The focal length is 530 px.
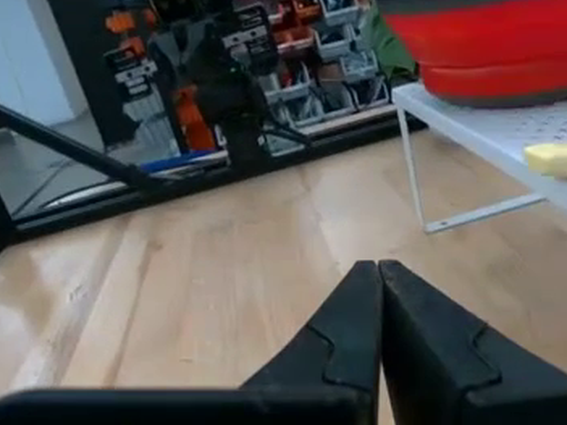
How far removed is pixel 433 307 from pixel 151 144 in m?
3.083

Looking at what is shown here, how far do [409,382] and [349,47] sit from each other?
237.0 centimetres

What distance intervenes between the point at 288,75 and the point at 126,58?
6.248ft

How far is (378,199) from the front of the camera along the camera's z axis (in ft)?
1.874

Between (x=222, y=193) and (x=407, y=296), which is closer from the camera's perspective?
(x=407, y=296)

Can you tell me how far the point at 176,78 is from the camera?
1.856 feet

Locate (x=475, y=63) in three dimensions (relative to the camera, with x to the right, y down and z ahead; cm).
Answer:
(11.1, -8.6, 29.1)

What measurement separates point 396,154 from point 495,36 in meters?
0.424

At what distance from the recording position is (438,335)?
0.070 metres

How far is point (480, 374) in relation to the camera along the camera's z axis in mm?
60

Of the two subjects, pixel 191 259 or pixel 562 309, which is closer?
pixel 562 309

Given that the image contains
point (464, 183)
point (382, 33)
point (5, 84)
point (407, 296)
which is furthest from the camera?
point (5, 84)

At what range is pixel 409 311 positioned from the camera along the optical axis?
0.261ft

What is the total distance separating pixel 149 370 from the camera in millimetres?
406

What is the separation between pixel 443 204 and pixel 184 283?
26.9cm

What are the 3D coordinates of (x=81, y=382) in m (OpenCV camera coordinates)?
(-0.154, 0.130, 0.418)

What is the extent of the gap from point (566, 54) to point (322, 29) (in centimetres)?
219.0

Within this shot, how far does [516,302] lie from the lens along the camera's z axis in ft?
1.169

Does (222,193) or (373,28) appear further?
(222,193)

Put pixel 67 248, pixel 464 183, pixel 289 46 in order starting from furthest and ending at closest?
1. pixel 289 46
2. pixel 67 248
3. pixel 464 183

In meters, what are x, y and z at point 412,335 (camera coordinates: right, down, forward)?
(0.019, 0.018, 0.075)

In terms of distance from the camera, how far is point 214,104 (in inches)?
27.87

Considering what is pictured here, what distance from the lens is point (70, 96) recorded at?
4.985 meters
